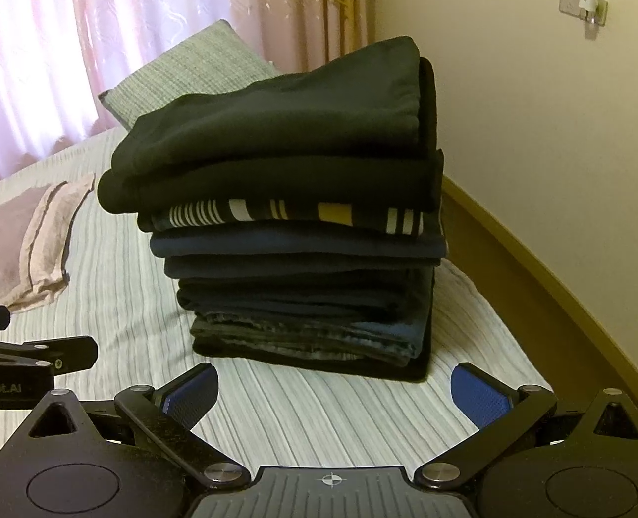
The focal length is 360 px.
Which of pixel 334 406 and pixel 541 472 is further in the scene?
pixel 334 406

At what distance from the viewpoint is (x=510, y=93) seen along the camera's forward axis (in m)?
1.262

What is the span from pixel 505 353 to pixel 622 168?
945mm

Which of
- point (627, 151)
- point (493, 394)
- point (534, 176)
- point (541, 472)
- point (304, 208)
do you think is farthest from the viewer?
point (534, 176)

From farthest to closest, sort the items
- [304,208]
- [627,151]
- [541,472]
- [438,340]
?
[627,151]
[438,340]
[304,208]
[541,472]

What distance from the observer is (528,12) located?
3.327ft

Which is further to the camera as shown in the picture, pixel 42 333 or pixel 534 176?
pixel 534 176

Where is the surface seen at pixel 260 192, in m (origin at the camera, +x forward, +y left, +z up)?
(0.357, 0.057, 0.064)

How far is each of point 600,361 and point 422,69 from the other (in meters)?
1.296

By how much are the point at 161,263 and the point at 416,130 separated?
55.9 centimetres

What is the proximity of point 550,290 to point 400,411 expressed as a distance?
121.0cm

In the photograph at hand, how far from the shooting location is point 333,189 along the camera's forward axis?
0.345 meters

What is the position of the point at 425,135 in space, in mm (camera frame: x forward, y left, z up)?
(322, -96, 114)

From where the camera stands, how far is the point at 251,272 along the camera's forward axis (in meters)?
0.436

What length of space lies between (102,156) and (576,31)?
1.693 m

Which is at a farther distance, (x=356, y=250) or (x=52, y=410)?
(x=356, y=250)

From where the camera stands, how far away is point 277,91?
0.434 m

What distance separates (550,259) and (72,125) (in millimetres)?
2301

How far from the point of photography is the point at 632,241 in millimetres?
925

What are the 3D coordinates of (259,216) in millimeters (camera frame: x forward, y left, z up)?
(377, 60, 43)

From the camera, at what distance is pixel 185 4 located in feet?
4.611

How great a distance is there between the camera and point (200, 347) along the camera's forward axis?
0.530 meters

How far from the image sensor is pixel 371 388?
1.545ft
